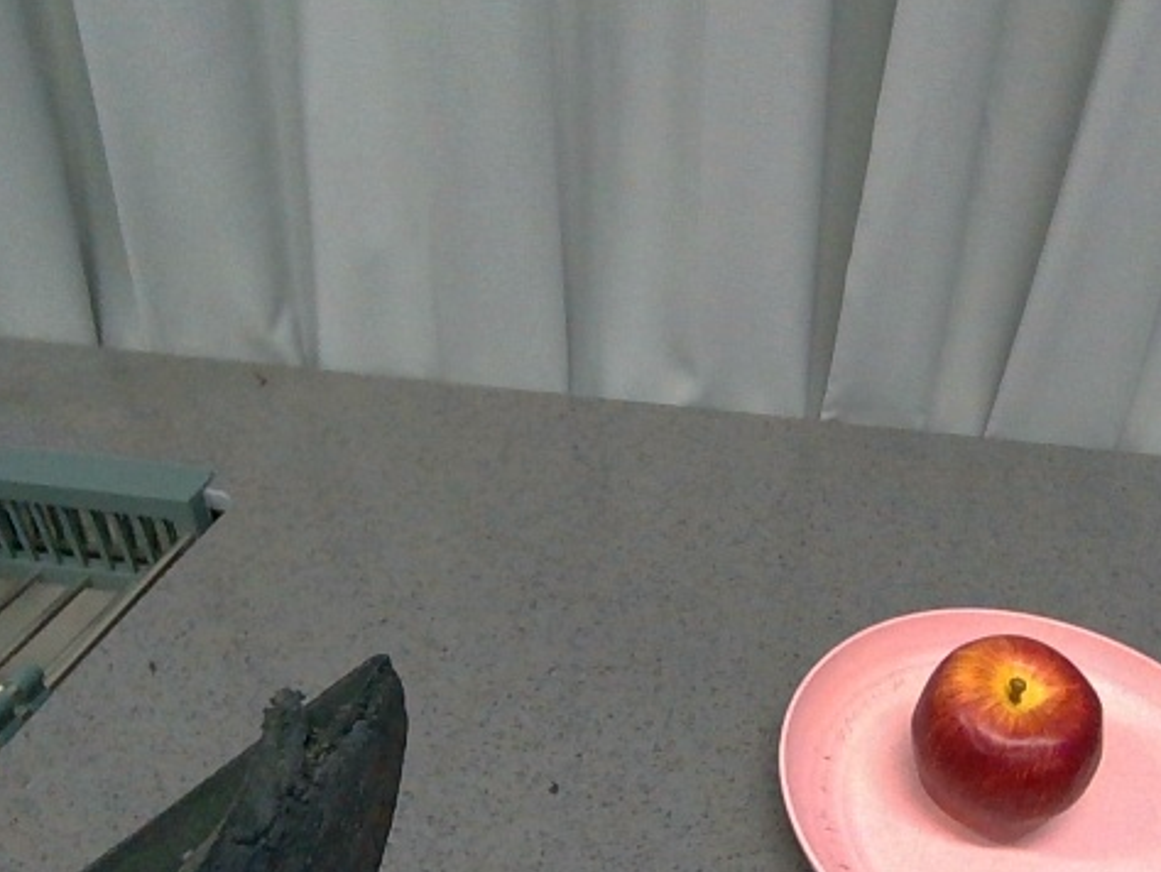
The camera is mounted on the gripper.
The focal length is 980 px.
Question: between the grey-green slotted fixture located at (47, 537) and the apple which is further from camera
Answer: the grey-green slotted fixture

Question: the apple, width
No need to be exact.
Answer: about 74 millimeters

